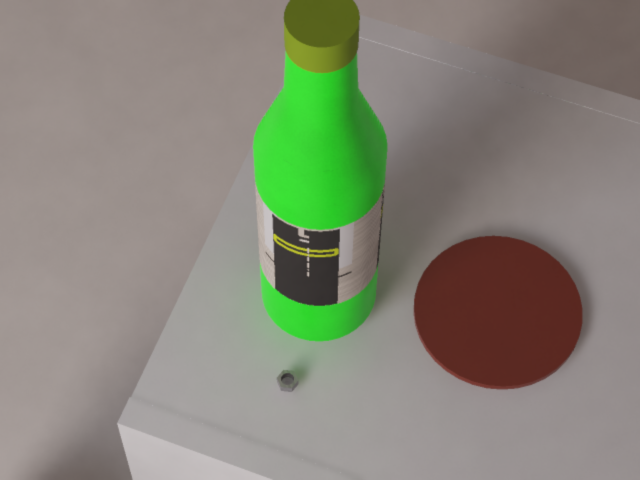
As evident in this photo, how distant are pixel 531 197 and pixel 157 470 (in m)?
0.248

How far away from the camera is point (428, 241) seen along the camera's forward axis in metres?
0.826

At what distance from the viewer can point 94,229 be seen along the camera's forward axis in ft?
3.813

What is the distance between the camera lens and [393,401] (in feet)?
2.559

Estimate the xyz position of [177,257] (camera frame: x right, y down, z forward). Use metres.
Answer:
(-0.106, 0.013, 1.151)

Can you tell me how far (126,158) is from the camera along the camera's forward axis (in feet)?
3.915

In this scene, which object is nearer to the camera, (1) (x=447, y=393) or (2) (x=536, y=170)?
(1) (x=447, y=393)

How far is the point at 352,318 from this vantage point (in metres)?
0.785

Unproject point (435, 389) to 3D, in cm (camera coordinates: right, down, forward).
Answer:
(5.8, 7.6, 78.3)

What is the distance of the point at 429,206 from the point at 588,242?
0.087m

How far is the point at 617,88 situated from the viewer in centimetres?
122.8

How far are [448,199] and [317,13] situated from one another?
248mm

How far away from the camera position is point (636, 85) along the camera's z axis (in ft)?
4.035

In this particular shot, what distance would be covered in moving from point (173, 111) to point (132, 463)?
454 mm

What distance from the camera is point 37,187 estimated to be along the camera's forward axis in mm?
1180

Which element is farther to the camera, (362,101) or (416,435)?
(416,435)

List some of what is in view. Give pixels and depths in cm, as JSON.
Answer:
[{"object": "nut", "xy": [283, 376], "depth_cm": 78.4}, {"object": "bottle", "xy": [320, 179], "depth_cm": 66.7}]

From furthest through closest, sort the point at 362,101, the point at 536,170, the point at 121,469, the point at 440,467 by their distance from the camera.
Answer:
the point at 121,469, the point at 536,170, the point at 440,467, the point at 362,101
